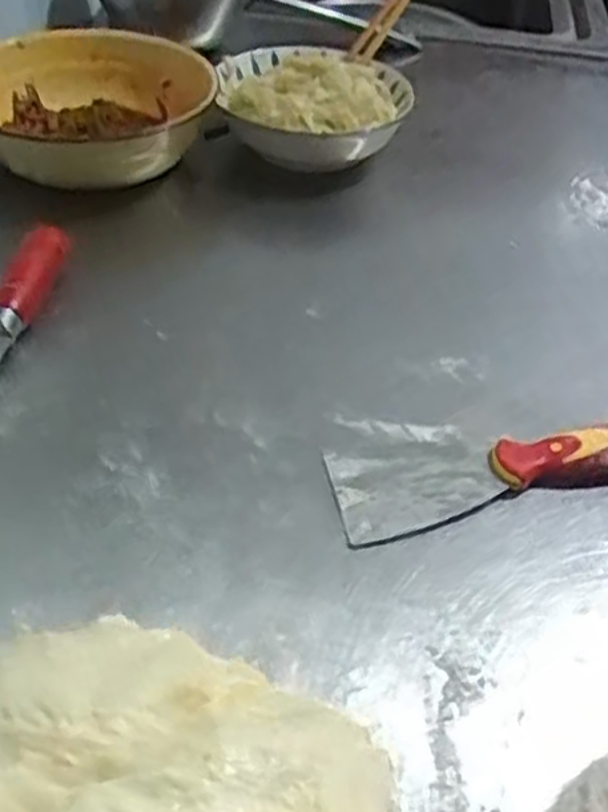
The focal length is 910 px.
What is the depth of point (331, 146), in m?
0.78
